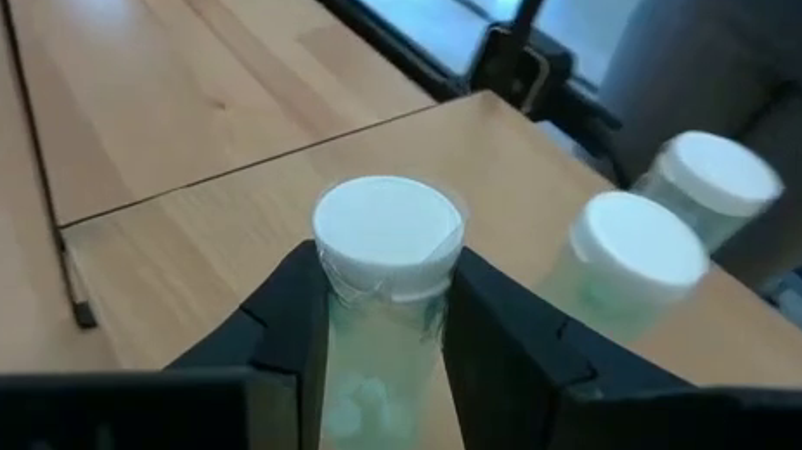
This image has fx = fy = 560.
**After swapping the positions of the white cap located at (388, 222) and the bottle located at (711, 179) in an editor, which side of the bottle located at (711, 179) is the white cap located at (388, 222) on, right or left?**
right

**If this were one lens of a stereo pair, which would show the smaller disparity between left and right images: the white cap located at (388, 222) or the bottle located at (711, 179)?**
the bottle

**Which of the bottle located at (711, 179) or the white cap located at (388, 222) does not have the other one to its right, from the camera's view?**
the bottle

